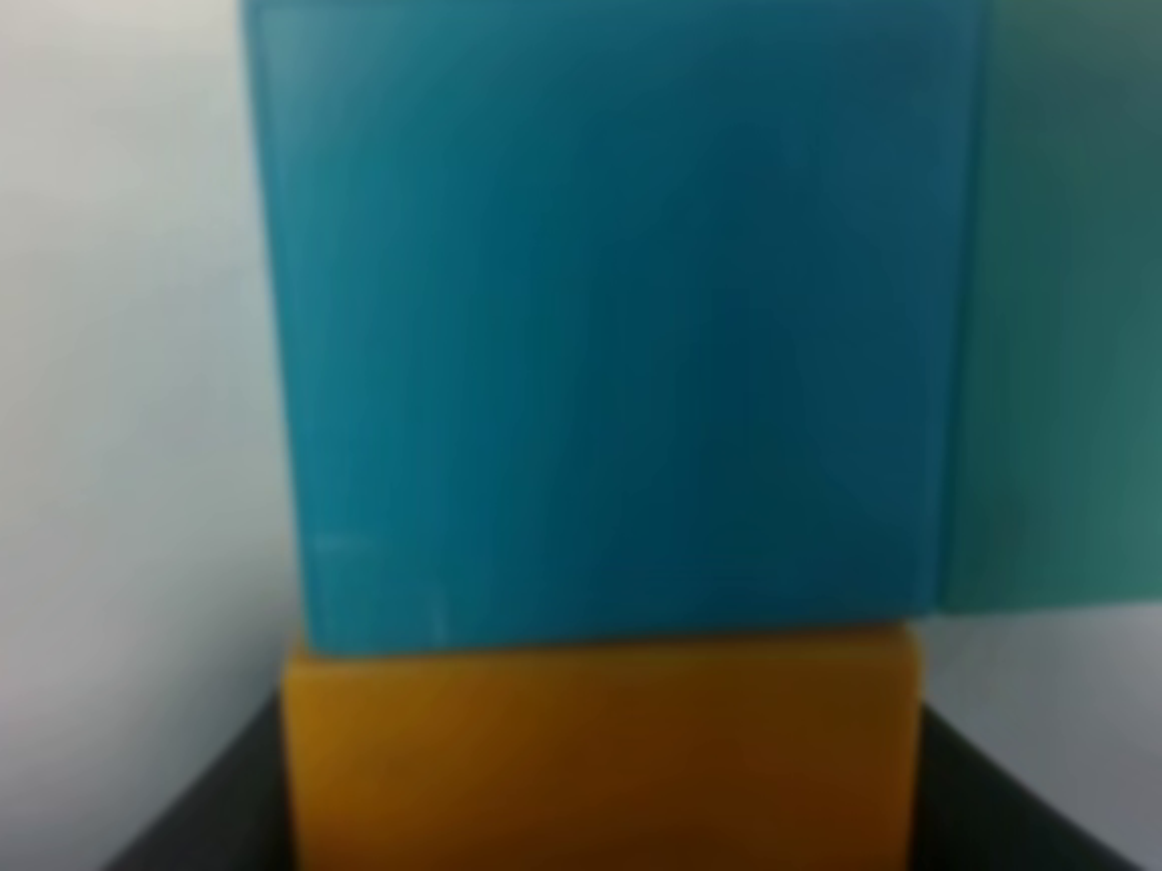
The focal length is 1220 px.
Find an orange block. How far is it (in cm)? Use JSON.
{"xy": [602, 761], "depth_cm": 8.9}
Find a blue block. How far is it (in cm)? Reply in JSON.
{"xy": [614, 309], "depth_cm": 8.0}
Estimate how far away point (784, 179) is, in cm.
7.9
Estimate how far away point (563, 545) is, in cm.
8.5
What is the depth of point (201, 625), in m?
0.119
